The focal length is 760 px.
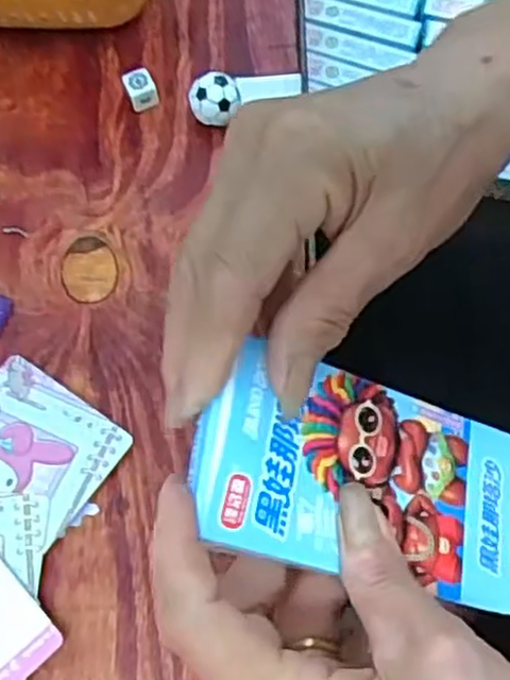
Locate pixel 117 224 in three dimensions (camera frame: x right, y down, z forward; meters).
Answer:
(-0.060, -0.050, 0.339)

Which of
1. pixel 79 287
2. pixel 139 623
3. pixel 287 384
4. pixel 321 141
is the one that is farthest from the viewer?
pixel 79 287

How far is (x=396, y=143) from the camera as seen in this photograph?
0.215 m

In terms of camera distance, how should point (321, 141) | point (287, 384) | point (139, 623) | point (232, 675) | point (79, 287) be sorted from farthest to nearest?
point (79, 287), point (139, 623), point (287, 384), point (321, 141), point (232, 675)

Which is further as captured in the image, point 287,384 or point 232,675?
point 287,384

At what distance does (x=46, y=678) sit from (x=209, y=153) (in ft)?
0.756

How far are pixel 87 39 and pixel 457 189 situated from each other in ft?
0.712

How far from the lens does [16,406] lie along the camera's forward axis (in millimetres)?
306

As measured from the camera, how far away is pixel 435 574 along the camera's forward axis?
238mm

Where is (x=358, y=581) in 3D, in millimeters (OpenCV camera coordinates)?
(30, 70, 213)

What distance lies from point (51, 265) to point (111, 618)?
0.492 ft

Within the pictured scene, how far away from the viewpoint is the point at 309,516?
0.228 metres

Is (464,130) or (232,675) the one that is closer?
(232,675)

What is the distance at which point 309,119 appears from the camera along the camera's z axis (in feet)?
0.691

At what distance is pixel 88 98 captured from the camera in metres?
0.359

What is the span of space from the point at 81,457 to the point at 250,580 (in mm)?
96

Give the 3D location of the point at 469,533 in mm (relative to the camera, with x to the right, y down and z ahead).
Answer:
(72, 65, 249)

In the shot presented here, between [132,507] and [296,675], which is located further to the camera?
[132,507]

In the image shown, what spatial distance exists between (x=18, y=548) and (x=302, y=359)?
0.450ft

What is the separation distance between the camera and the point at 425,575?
0.778 feet

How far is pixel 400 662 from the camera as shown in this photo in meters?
0.191

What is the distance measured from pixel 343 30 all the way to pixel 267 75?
16.1 cm

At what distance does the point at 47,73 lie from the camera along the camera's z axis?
36.7cm
